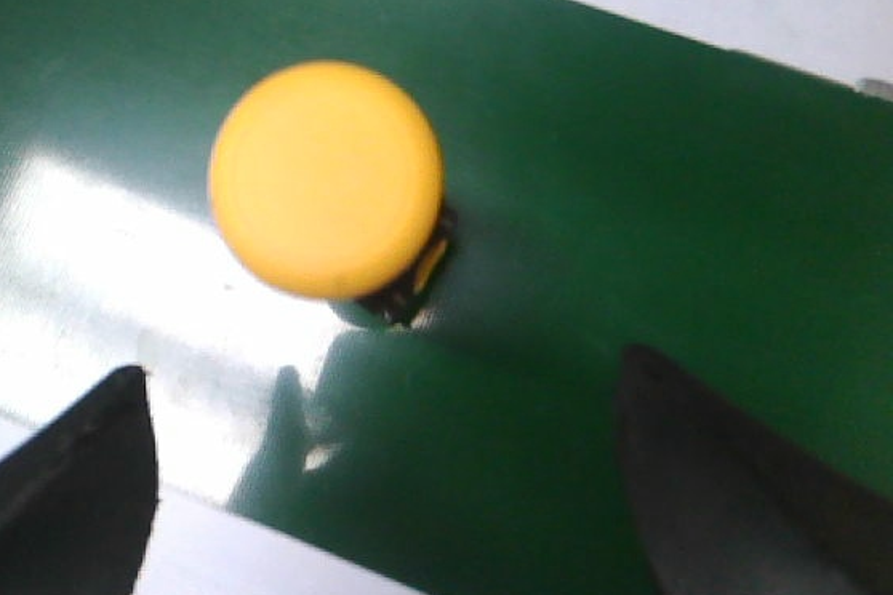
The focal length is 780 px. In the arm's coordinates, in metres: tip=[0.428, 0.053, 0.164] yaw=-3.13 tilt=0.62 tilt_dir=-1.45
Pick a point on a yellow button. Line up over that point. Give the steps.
Yellow button: at (327, 179)
Where the gripper would land: (414, 413)
Gap right in the image ≈ -0.007 m
Gap up in the image ≈ 0.032 m
Image right, in the arm's axes = (cos(yaw), sin(yaw)) = (cos(-3.13), sin(-3.13)) = (-1.000, -0.012)
Image up, in the arm's axes = (-sin(yaw), cos(yaw)) = (0.012, -1.000)
Move = gap right × image right + gap up × image up = -0.007 × (-1.000, -0.012) + 0.032 × (0.012, -1.000) = (0.007, -0.032) m
New position = tip + move = (0.428, 0.053) + (0.007, -0.032) = (0.435, 0.021) m
Distance to move = √(0.007² + (-0.032)²) = 0.033 m
Lined up before the move (within 0.02 m)? 0.033 ≥ 0.02, so no
